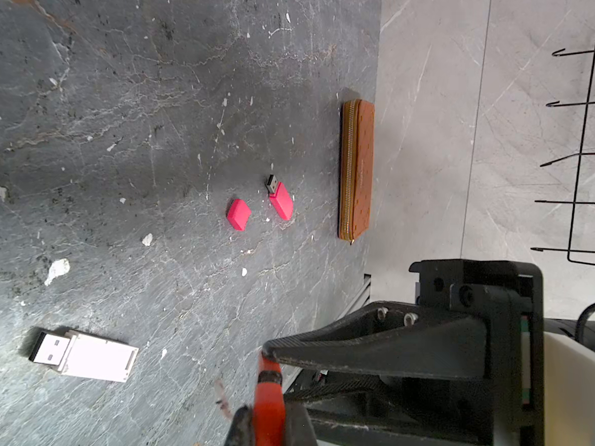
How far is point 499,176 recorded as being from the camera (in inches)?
26.85

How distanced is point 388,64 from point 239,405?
2.217ft

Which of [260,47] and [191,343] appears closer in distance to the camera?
[191,343]

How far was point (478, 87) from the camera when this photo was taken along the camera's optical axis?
0.679 m

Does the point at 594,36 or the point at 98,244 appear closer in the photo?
the point at 98,244

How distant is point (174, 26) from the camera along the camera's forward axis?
19.9 cm

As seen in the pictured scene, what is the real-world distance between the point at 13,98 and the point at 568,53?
0.777m

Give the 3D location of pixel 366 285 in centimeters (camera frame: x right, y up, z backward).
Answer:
(15.1, -13.3, -77.4)

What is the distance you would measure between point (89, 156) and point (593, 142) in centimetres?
75.6

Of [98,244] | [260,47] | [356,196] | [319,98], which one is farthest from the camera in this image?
[356,196]

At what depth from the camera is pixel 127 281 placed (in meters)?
0.181

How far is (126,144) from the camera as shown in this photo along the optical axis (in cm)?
17.5

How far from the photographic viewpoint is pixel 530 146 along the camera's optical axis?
0.656 meters

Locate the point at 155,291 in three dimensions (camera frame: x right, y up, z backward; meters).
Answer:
(-0.087, -0.039, -0.200)

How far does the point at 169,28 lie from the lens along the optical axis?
0.643ft

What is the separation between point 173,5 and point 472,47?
0.645 meters

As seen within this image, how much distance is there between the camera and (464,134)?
0.697 meters

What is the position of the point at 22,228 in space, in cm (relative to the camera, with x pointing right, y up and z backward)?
(-11.3, -0.2, -13.1)

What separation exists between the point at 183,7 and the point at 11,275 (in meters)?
0.167

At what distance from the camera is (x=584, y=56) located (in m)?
0.610

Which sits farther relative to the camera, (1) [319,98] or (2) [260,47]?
(1) [319,98]

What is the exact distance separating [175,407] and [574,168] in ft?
2.367

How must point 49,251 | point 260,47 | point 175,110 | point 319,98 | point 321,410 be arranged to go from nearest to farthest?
1. point 321,410
2. point 49,251
3. point 175,110
4. point 260,47
5. point 319,98
